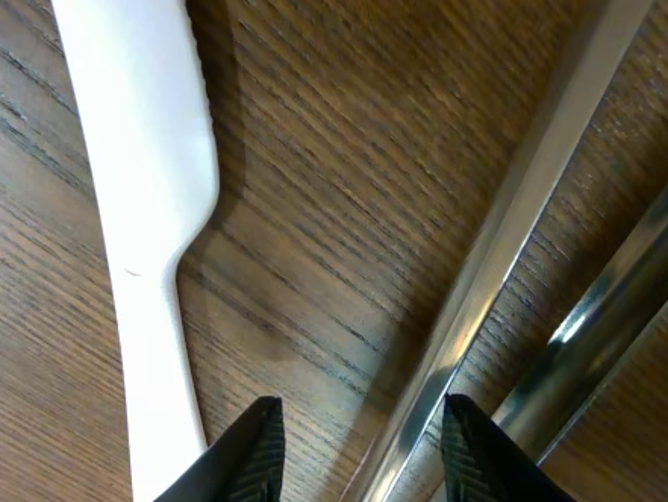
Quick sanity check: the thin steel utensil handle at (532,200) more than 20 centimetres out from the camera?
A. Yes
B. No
B
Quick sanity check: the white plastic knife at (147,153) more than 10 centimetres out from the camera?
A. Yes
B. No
B
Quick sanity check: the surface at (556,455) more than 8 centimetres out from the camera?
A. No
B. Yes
B
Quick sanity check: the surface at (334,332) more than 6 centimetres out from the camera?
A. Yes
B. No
A
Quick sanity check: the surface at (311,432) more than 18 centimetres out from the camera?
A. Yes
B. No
B
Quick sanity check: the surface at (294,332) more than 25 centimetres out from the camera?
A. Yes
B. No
B
